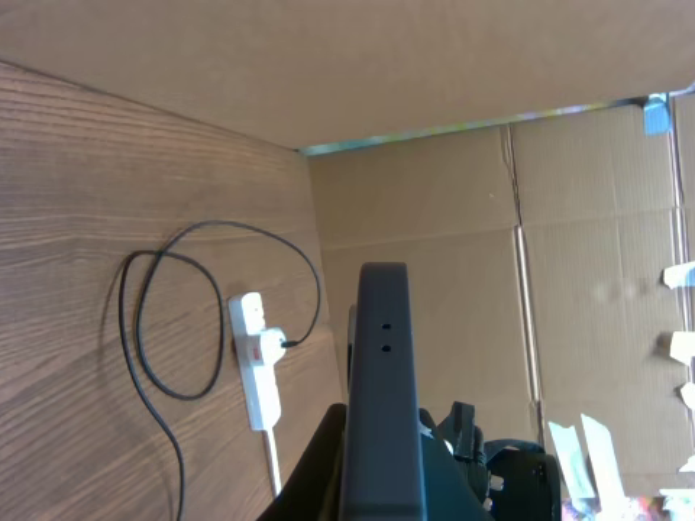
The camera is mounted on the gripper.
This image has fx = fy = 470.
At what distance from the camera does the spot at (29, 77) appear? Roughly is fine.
roughly 0.44 metres

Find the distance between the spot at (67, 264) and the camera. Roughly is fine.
roughly 0.46 metres

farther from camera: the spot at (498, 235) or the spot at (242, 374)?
the spot at (498, 235)

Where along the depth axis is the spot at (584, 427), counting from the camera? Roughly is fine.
roughly 0.95 metres

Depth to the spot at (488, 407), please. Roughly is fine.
roughly 1.00 metres

